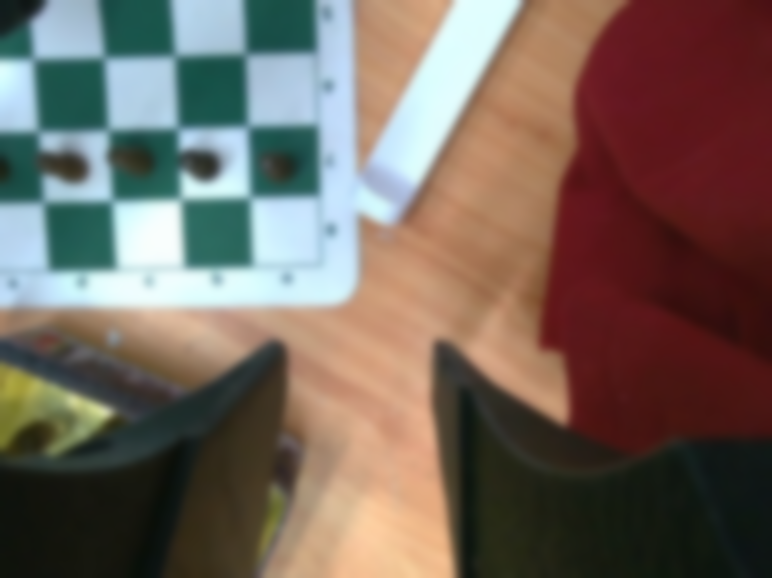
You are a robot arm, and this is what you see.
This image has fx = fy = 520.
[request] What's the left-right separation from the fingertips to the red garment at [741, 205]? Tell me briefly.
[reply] Probably 10.7 centimeters right.
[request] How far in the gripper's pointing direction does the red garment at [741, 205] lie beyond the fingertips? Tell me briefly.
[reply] 2.9 centimeters ahead.
